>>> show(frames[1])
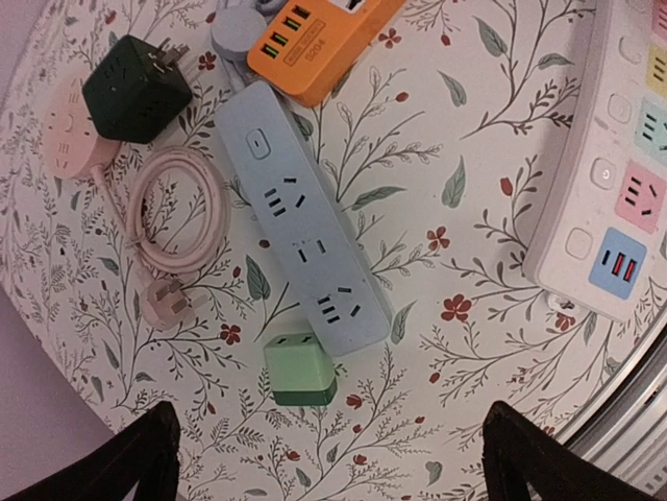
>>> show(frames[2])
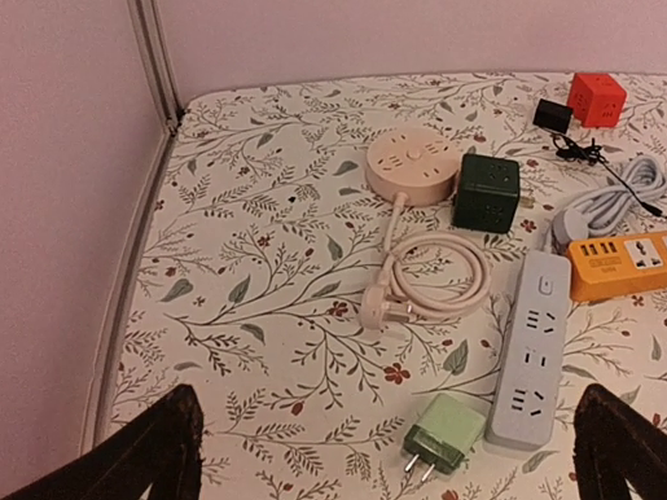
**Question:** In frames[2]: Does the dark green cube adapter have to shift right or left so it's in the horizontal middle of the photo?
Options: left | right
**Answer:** left

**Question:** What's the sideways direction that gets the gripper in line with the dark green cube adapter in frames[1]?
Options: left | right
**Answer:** left

